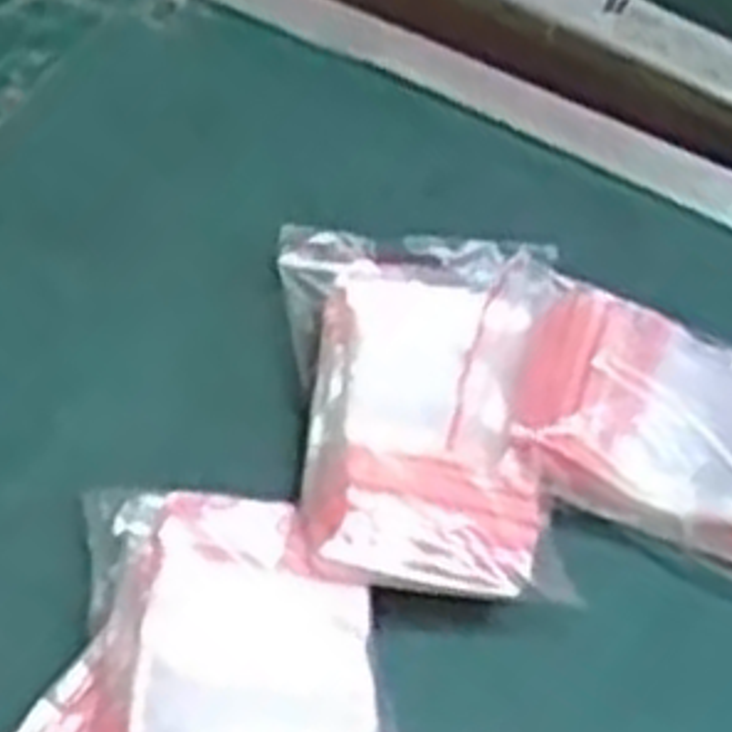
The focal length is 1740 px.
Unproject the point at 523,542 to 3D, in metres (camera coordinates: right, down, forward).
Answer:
(0.039, 0.044, 0.429)

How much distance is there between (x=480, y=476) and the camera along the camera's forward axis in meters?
0.43

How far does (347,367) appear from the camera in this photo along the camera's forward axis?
454mm

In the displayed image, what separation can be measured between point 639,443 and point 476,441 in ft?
0.14

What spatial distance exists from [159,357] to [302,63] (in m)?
0.12

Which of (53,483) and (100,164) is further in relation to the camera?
(100,164)

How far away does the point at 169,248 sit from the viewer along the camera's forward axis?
49.8 cm

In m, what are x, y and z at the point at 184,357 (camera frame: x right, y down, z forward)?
(-0.050, -0.002, 0.474)

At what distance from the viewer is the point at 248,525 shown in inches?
16.99

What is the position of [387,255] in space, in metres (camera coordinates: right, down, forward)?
(0.006, -0.031, 0.492)

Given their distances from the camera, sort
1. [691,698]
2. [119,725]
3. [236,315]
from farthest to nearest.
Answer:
[236,315] → [691,698] → [119,725]

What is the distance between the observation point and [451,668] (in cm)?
41.7

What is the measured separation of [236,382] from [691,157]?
154 mm

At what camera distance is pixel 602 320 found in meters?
0.46

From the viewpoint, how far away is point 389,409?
436mm

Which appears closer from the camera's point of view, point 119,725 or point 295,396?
point 119,725

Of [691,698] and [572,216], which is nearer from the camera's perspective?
[691,698]

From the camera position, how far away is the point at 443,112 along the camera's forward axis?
0.54 metres

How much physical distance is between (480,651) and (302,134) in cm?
18.1

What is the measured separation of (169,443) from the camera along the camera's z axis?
45.5 centimetres

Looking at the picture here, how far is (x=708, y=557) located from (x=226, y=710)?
13.6 cm

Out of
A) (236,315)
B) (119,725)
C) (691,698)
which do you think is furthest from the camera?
(236,315)

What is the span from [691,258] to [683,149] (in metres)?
0.03
